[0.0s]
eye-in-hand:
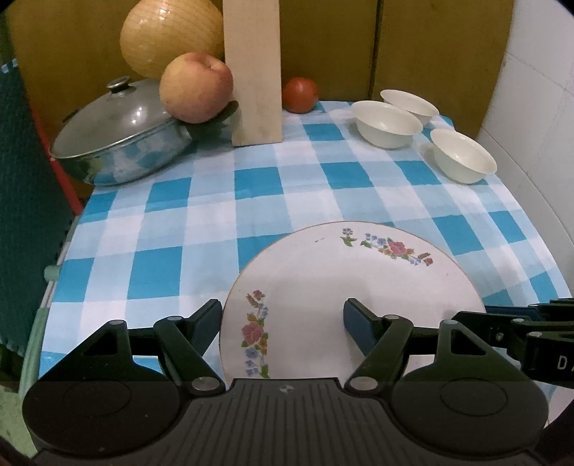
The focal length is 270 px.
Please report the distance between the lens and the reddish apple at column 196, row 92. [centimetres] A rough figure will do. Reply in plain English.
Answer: Roughly 22 centimetres.
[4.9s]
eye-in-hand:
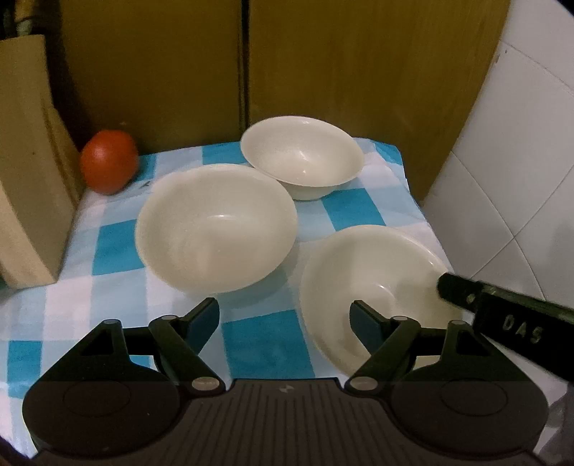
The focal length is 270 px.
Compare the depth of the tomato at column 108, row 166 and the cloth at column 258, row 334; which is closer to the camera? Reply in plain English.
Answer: It looks like the cloth is nearer.
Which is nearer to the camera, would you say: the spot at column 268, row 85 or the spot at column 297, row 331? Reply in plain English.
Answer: That would be the spot at column 297, row 331.
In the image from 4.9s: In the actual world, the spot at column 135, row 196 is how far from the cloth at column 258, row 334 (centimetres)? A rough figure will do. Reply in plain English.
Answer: 18 centimetres
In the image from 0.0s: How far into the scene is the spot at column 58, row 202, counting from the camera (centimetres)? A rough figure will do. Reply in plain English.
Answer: Looks like 57 centimetres.
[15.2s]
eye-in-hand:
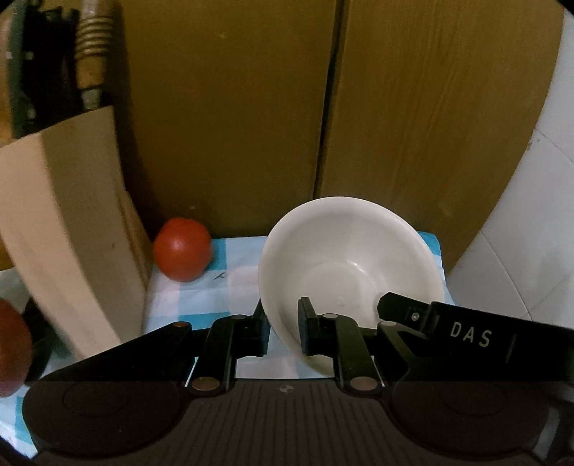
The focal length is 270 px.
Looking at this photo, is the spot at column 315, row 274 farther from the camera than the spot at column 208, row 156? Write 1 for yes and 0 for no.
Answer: 0
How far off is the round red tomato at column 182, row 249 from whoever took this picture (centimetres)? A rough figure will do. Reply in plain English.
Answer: Maybe 25 centimetres.
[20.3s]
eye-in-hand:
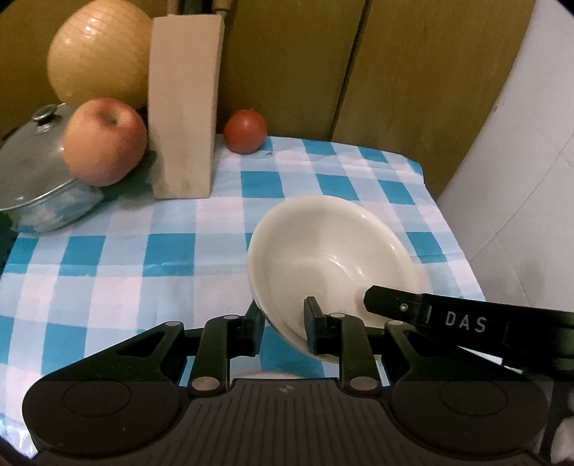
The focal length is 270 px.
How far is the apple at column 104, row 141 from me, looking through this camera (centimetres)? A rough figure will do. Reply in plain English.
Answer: The depth is 16 centimetres.
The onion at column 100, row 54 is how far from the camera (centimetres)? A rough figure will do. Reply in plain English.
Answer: Close to 17 centimetres.
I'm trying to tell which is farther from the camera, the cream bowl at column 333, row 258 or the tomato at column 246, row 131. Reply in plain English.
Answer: The tomato is deeper.
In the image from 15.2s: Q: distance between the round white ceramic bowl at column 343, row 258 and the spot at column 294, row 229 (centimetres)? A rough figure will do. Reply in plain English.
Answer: About 5 centimetres.
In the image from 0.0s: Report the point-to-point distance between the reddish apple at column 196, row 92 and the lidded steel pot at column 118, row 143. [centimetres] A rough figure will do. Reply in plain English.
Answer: Straight line: 10 centimetres.
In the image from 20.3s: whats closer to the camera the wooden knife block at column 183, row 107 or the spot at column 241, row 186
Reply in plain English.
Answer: Going with the wooden knife block at column 183, row 107.
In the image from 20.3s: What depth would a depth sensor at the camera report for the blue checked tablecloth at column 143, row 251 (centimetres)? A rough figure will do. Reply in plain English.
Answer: The depth is 26 centimetres.
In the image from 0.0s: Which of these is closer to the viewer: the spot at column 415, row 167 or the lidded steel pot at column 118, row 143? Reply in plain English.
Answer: That would be the lidded steel pot at column 118, row 143.
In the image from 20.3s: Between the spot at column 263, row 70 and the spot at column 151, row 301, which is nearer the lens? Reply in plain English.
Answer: The spot at column 151, row 301, by the look of it.
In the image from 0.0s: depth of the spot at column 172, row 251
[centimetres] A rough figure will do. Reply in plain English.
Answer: Maybe 25 centimetres.
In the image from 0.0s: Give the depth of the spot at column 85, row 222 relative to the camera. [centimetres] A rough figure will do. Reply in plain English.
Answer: The camera is 27 centimetres from the spot at column 85, row 222.
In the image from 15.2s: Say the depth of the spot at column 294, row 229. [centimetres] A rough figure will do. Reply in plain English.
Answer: Roughly 16 centimetres from the viewpoint.
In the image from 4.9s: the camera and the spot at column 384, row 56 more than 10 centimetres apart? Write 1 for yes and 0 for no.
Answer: 1
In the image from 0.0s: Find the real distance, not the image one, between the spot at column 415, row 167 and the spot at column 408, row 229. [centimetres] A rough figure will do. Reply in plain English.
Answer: Somewhere around 13 centimetres.
